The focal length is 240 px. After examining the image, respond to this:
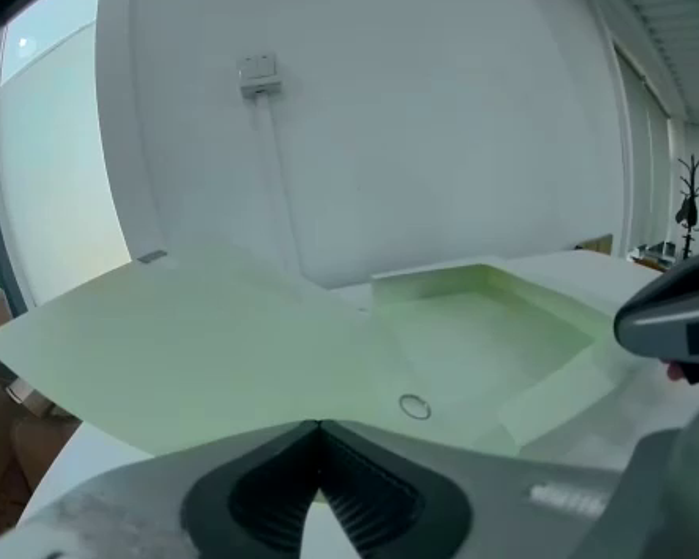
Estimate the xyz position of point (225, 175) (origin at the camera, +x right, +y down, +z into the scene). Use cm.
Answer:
(-25.5, -22.7, 44.5)

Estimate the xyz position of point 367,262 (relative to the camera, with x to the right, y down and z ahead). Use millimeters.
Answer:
(45, -42, 584)

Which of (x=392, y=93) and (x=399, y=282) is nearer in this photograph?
(x=399, y=282)

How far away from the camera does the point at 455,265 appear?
39.3 cm

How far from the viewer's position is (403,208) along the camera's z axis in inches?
22.70

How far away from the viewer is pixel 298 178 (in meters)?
0.495

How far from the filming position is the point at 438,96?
20.93 inches

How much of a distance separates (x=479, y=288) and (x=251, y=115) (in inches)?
22.11

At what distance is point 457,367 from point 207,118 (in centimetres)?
62.3

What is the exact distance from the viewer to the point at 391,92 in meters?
0.499

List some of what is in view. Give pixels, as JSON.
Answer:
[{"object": "socket", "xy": [260, 73]}]

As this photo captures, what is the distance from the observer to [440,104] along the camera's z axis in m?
0.538

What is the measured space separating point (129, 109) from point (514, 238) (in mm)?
1068

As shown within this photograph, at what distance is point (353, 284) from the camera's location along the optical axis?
586 mm

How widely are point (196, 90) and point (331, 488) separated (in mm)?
661

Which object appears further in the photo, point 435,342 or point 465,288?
point 465,288

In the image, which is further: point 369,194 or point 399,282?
point 369,194

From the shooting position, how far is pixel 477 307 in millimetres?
357
